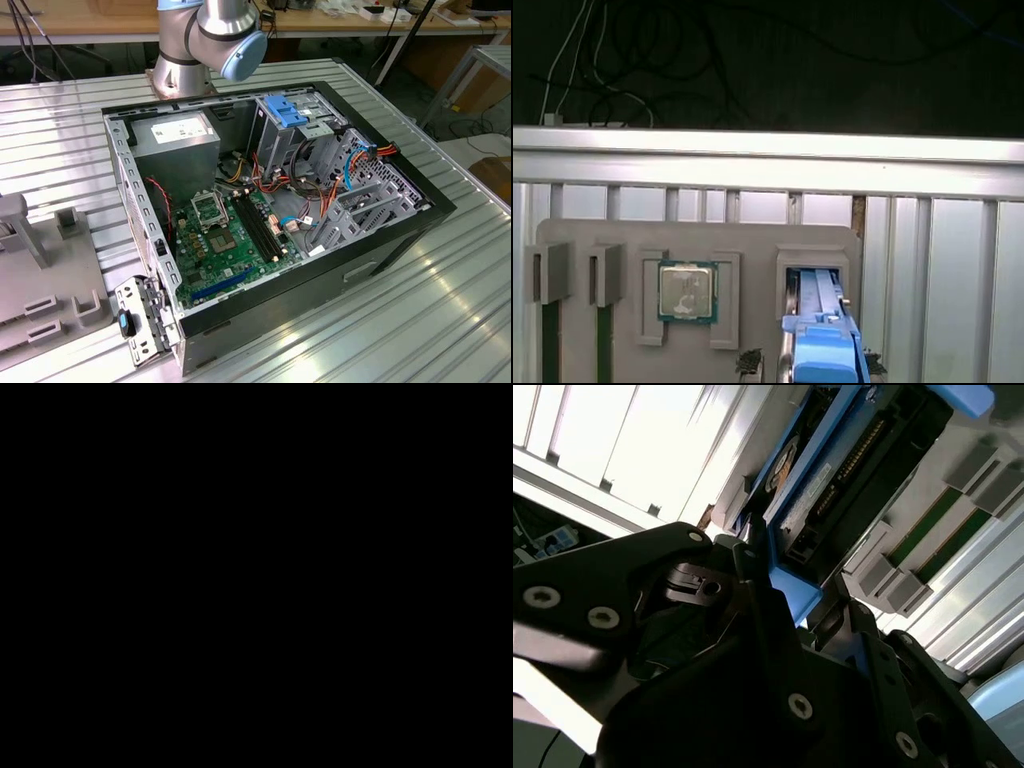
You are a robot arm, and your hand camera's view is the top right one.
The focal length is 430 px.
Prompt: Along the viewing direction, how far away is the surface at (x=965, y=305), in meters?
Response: 0.263

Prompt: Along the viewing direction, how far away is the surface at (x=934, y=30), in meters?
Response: 1.065

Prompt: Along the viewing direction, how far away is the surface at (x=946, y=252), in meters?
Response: 0.264

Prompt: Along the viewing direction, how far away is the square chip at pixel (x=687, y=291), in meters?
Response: 0.255

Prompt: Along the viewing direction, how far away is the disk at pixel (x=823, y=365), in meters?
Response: 0.110

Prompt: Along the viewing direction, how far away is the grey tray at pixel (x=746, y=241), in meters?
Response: 0.264

